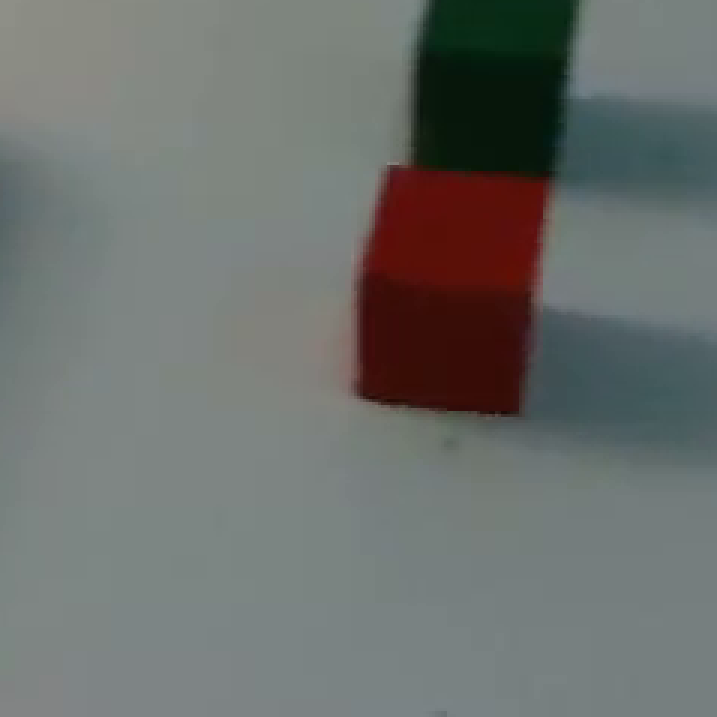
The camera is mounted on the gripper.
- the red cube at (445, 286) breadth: 4.7 cm.
